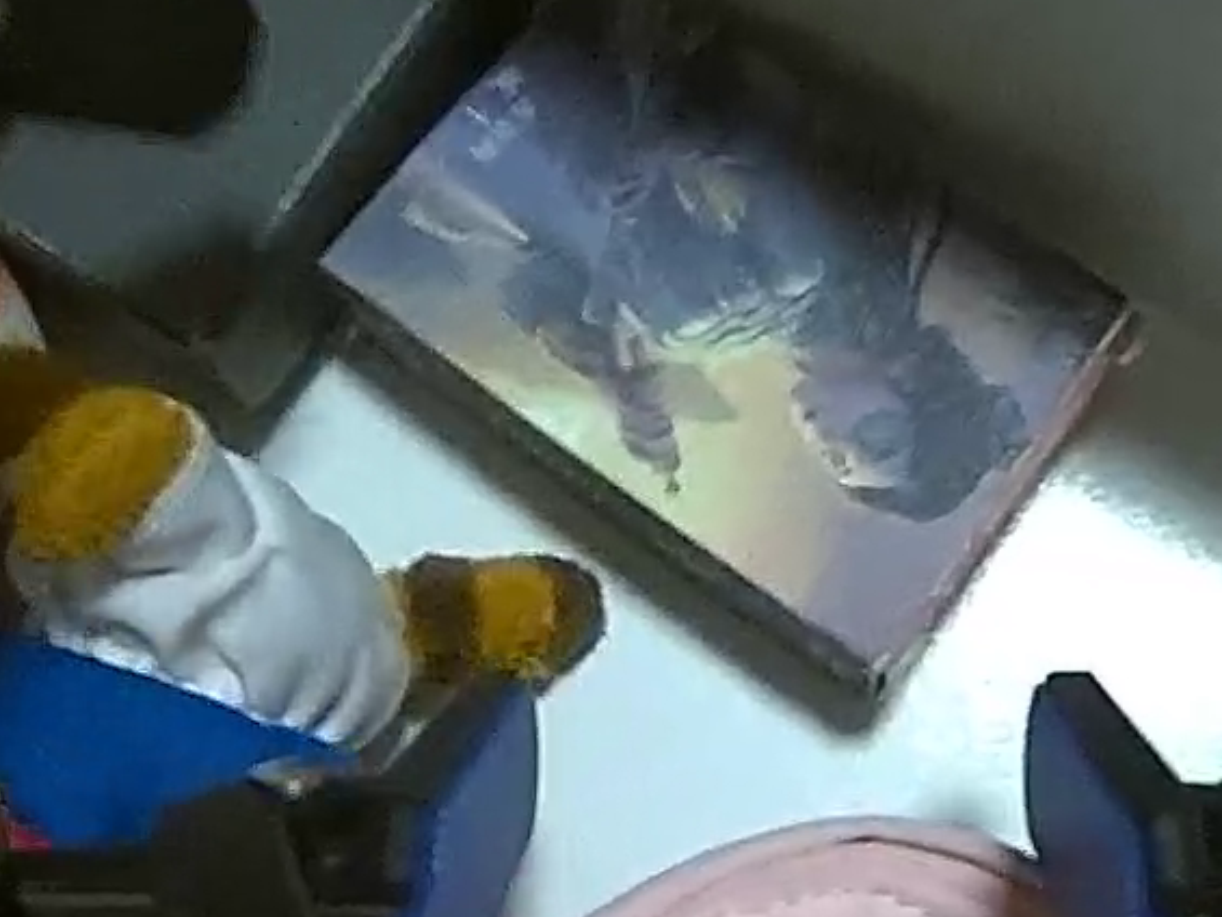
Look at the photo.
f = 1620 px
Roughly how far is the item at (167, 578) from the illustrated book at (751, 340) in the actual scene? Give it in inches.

2.9 inches

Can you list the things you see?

An illustrated book or box, a white and mustard-brown figure, something bright blue, a rounded pink object, dark items and gripper fingers.

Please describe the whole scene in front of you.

I'm looking down at a shiny pale surface with a rectangular illustrated item lying at an angle on it. A white and mustard-brown figure and something bright blue are on the left, and a rounded pink object is at the bottom. My gripper's two fingers reach in from the bottom edge, and the view is rather blurry.

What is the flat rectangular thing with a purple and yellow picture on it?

It looks like a book or a thin box with an illustrated cover.

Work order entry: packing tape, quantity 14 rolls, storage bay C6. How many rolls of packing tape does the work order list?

The work order lists 14 rolls of packing tape.

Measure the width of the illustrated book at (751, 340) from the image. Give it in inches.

1.9 inches

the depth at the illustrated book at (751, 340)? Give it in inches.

7.5 inches

